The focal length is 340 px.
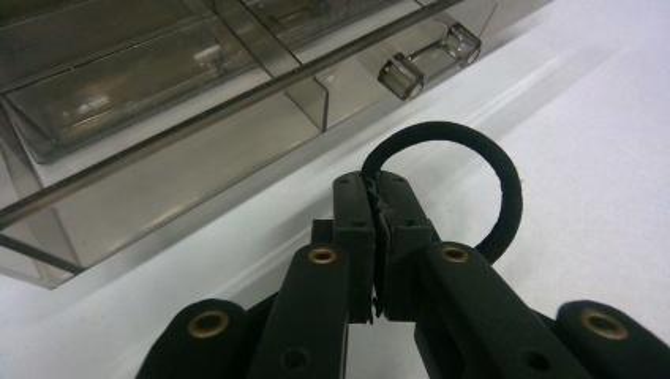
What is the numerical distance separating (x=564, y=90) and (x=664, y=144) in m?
0.046

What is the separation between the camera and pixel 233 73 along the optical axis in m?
0.155

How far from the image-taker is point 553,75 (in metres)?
0.171

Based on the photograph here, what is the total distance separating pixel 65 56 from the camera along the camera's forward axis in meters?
0.109

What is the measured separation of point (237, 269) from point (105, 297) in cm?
4.2

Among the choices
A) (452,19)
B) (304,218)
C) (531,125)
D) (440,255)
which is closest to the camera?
(440,255)

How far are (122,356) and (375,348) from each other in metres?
0.076

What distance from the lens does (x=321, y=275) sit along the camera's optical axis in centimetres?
5.5

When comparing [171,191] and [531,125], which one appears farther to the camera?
[531,125]

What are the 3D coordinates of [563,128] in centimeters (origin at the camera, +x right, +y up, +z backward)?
(10.3, 2.8, -15.3)

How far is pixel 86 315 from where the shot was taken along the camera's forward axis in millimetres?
106

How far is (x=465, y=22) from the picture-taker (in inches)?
4.25

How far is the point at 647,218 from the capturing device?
0.131m

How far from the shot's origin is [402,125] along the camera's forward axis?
5.93 inches

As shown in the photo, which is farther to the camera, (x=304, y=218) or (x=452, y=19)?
(x=304, y=218)

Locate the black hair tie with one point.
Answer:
(474, 169)

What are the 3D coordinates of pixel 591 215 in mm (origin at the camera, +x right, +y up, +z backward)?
(99, -10, -131)

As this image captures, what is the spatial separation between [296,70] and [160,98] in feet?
0.301
